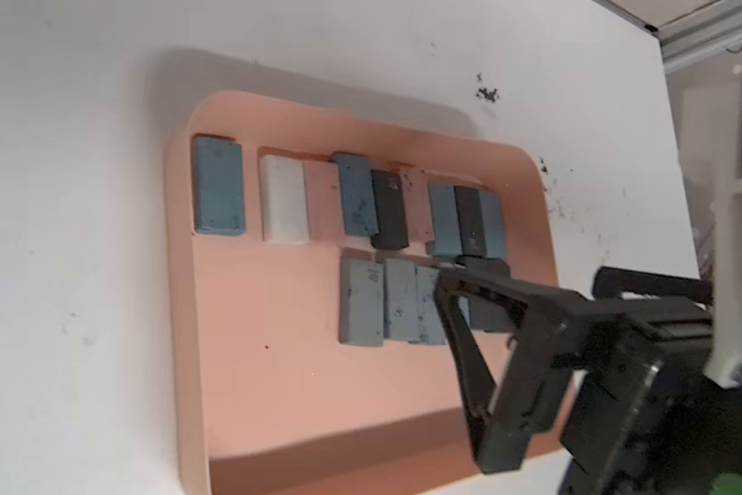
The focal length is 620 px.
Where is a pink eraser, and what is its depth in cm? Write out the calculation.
Pixel: (320, 170)
Endpoints: (320, 161), (327, 242)
Span in pixels = sqrt((327 - 320)^2 + (242 - 161)^2) = 81 px
Real span ≈ 4.3 cm
Distance from the camera = focal length * real span / span in pixels = 620 * 4.3 / 81 = 32.9 cm
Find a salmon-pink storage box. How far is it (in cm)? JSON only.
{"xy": [320, 428], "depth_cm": 32.8}
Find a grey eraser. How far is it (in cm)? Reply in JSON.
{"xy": [363, 274], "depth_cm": 35.1}
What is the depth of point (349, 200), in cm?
35.9
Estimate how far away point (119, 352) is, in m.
0.273
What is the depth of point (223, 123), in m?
0.311
